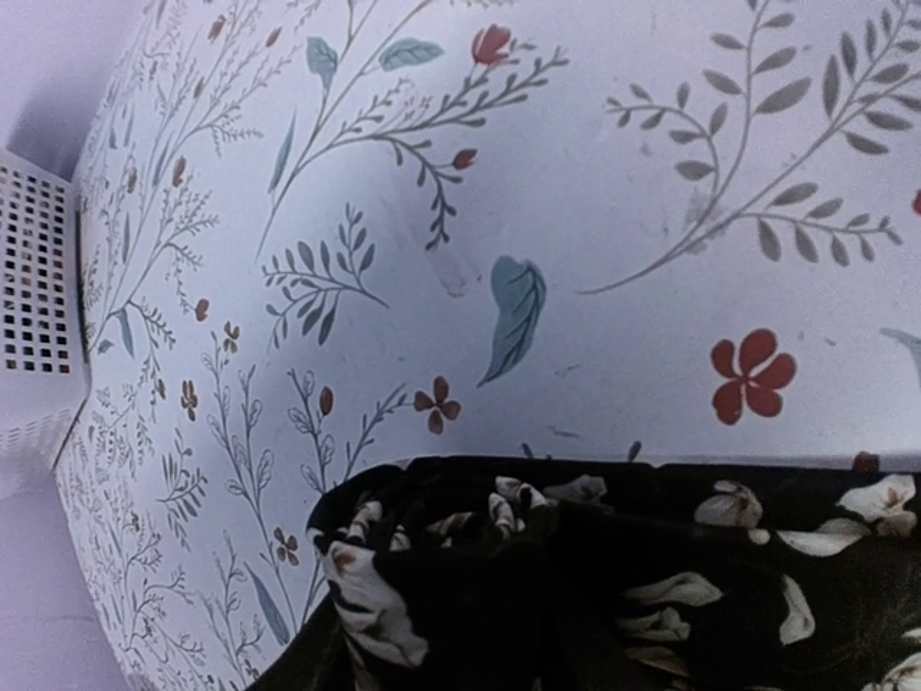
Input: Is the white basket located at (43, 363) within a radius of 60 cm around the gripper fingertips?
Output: Yes.
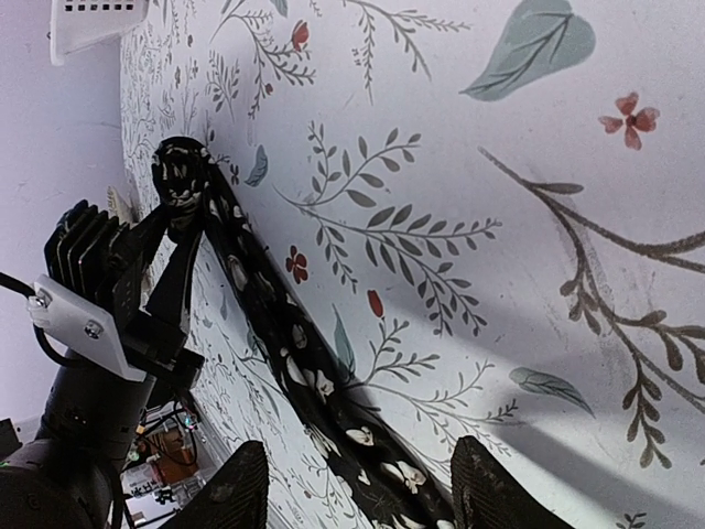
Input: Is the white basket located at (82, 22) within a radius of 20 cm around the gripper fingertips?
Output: No.
